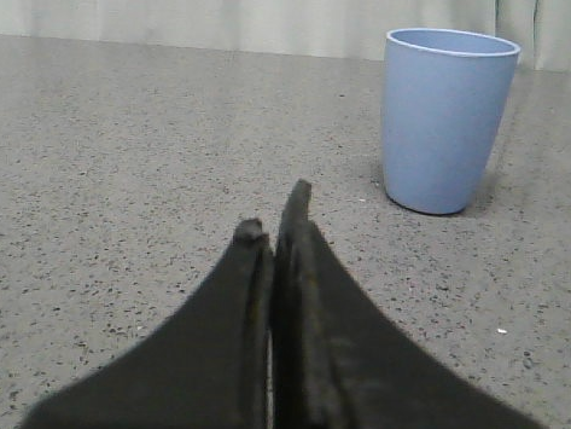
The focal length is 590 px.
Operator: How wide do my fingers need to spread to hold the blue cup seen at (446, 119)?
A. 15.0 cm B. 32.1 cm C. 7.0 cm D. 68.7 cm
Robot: C. 7.0 cm
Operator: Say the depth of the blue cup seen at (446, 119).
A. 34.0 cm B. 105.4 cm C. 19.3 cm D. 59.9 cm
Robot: A. 34.0 cm
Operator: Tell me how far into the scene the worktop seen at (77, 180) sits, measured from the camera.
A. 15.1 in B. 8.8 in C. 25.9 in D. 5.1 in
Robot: A. 15.1 in
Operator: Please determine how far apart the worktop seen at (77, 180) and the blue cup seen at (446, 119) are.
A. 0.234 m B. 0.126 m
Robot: A. 0.234 m
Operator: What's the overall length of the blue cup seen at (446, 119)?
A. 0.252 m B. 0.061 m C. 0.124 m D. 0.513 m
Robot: C. 0.124 m
